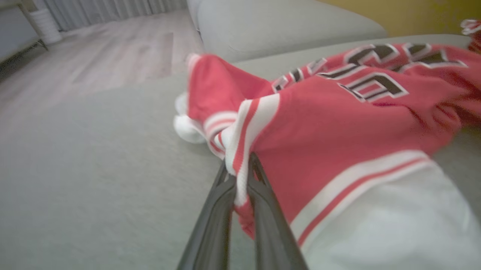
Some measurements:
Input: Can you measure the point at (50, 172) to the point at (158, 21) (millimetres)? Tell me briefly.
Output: Roughly 2943 mm.
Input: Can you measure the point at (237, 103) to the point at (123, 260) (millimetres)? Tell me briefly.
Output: Roughly 145 mm.
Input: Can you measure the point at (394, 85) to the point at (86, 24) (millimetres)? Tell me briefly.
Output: Roughly 4098 mm.
